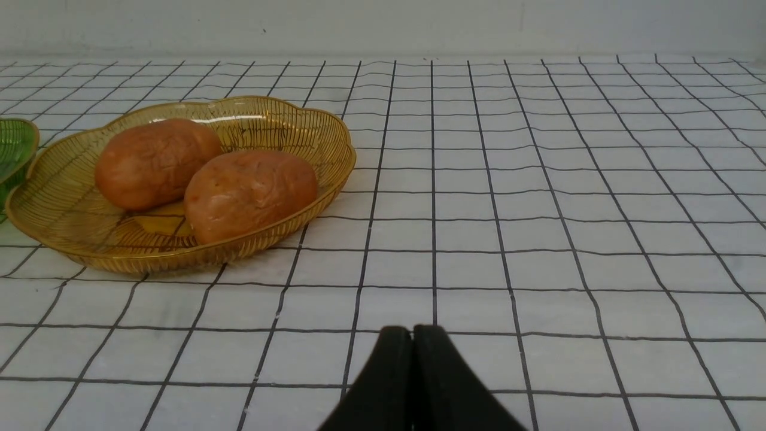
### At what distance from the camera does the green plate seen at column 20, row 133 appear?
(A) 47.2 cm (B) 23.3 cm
A

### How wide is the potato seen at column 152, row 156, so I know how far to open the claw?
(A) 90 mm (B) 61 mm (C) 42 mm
B

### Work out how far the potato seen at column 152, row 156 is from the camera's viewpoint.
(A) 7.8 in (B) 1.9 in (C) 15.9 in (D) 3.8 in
C

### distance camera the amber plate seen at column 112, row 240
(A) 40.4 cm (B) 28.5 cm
A

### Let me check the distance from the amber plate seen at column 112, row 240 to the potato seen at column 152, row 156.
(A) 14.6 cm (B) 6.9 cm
B

